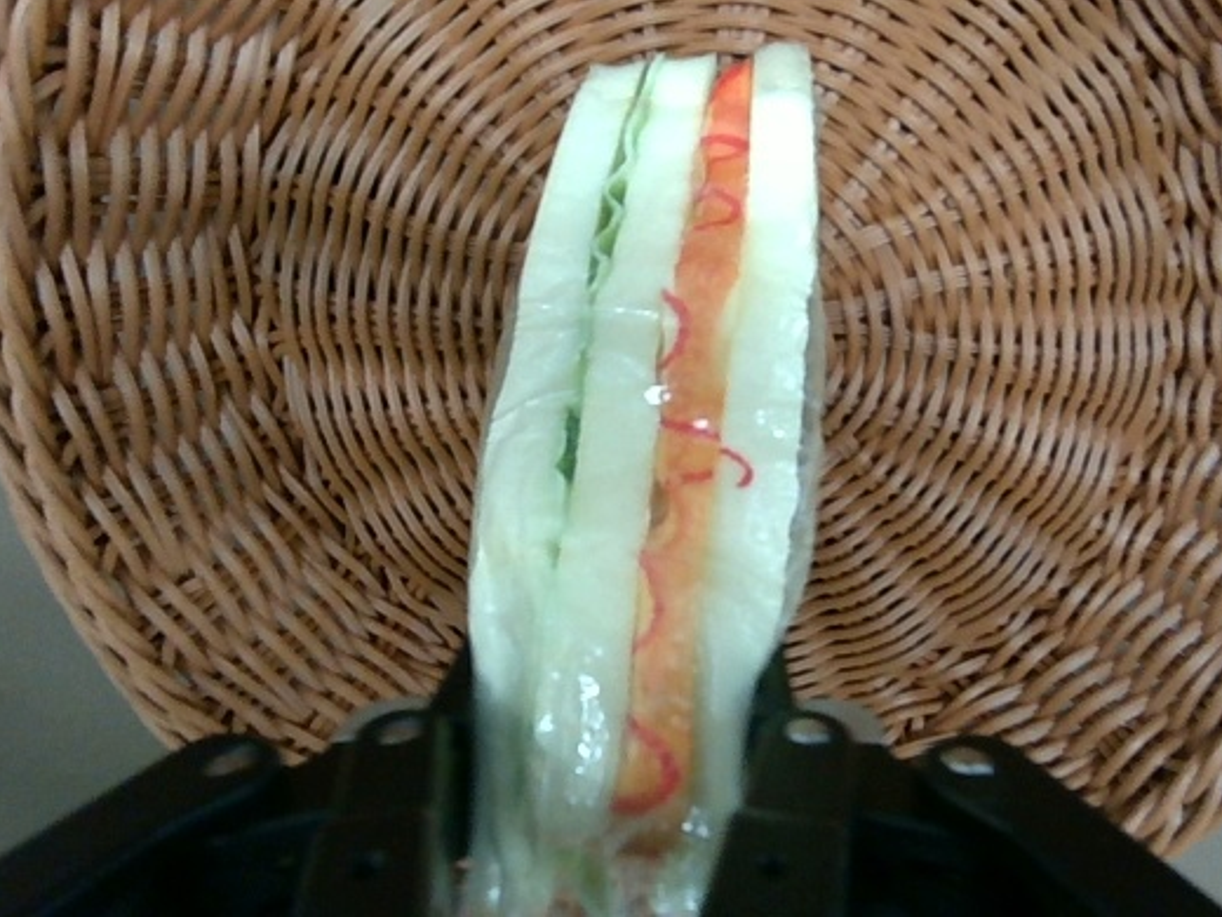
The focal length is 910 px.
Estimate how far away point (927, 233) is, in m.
0.204
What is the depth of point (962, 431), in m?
0.216
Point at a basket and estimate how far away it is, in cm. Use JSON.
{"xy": [1119, 259], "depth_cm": 20.4}
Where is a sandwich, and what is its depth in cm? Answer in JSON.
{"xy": [645, 497], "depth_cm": 13.7}
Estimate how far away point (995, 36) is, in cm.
19.3
